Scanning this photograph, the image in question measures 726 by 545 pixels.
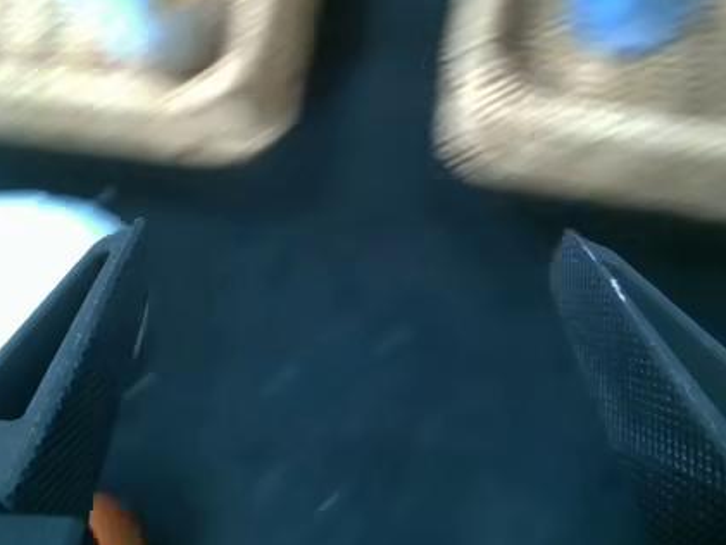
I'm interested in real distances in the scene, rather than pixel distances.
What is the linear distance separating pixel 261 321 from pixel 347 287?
4.2cm

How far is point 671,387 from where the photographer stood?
87 mm

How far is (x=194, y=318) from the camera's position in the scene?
25.1cm

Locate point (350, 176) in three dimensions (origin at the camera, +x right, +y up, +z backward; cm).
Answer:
(-0.6, 4.3, -25.3)

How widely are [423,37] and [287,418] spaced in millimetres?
182

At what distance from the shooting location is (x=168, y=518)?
0.790 feet

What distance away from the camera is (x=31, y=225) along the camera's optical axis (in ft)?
0.746

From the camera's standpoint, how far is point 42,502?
7.3 cm

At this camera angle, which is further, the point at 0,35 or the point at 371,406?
the point at 0,35

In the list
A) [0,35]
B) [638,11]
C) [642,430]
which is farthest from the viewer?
[0,35]

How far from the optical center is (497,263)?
0.243 m

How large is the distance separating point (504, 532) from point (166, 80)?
24.2cm

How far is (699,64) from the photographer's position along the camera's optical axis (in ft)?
0.789

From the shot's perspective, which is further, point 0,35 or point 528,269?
point 0,35

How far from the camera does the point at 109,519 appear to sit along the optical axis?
21.9 cm

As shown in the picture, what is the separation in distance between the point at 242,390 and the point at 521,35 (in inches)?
7.85

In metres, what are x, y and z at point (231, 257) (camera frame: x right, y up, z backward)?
(-0.060, 0.007, -0.253)

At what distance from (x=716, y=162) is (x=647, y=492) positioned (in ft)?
0.455

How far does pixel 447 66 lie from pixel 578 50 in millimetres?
55

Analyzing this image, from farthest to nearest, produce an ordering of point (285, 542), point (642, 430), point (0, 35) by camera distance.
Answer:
point (0, 35)
point (285, 542)
point (642, 430)

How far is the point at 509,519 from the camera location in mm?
230

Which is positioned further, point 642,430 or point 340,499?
point 340,499

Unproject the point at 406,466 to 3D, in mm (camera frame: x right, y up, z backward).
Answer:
(17, -81, -236)
